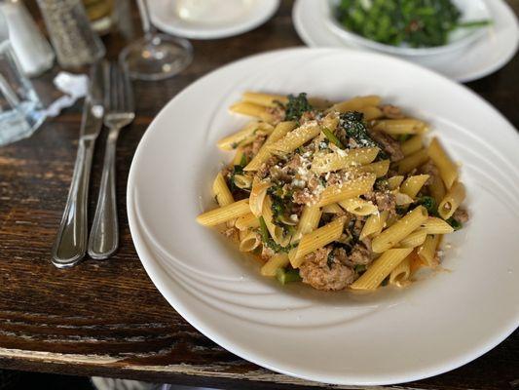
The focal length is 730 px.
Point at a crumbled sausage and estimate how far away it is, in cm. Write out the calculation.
Location: (325, 271)
Edges: (301, 264), (352, 280)
Span in the image = sqrt((352 - 301)**2 + (280 - 264)**2) = 53 px
Physical span ~ 4.1 cm
Distance = focal length * physical span / span in the image = 730 * 4.1 / 53 = 56.5 cm
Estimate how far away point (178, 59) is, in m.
0.778
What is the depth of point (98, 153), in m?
0.669
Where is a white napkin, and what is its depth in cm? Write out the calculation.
Location: (69, 90)
Edges: (48, 115), (82, 74)
Span in the image = sqrt((82 - 48)**2 + (115 - 74)**2) = 53 px
Physical span ~ 5.4 cm
Distance = focal length * physical span / span in the image = 730 * 5.4 / 53 = 74.4 cm
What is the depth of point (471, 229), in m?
0.569
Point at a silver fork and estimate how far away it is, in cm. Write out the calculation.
Location: (107, 188)
Edges: (101, 258), (119, 67)
Span in the image = sqrt((119 - 101)**2 + (258 - 67)**2) = 192 px
Physical span ~ 16.8 cm
Distance = focal length * physical span / span in the image = 730 * 16.8 / 192 = 63.9 cm
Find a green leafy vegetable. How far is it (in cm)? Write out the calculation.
Location: (356, 129)
Edges: (344, 113), (371, 146)
Span in the image = sqrt((371 - 344)**2 + (146 - 113)**2) = 43 px
Physical span ~ 3.4 cm
Distance = focal length * physical span / span in the image = 730 * 3.4 / 43 = 57.7 cm
